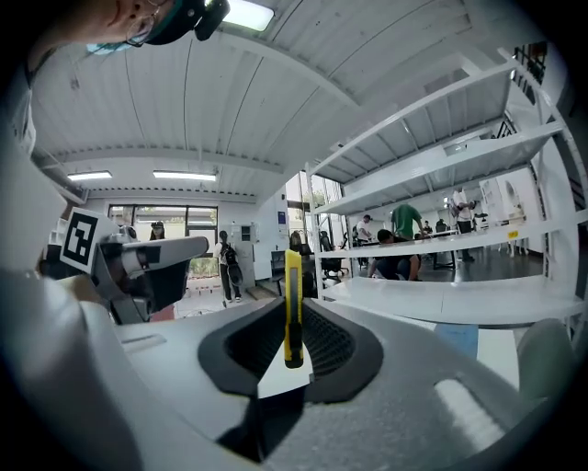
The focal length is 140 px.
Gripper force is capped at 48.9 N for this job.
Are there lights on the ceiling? Yes, there are lit lights on the ceiling.
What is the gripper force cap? 48.9 N
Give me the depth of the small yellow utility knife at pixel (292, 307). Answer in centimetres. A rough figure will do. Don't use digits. Ten centimetres.
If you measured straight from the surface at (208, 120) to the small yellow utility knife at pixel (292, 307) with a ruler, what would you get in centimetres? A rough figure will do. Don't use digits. Two hundred thirty-three centimetres.
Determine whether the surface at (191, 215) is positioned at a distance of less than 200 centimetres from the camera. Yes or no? No.
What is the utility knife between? The black gripper jaws
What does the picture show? A fisheye view from a gripper in a bright workshop-like room, with a yellow and black utility knife at the jaws, white shelves on the right and several people in the background.
